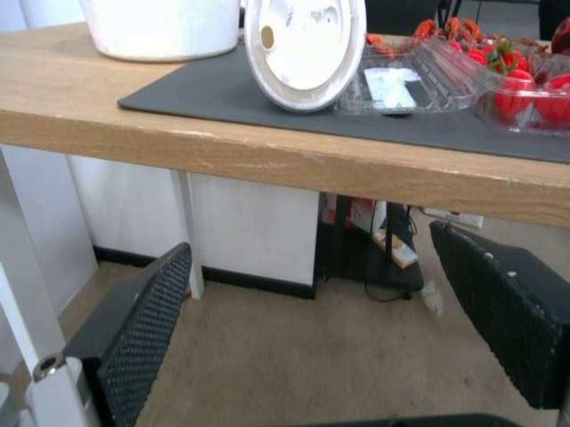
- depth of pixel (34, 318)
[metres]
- Depth: 0.513 m.
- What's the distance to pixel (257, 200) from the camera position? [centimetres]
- 98.1 cm, roughly.
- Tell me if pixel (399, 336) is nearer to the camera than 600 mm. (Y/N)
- N
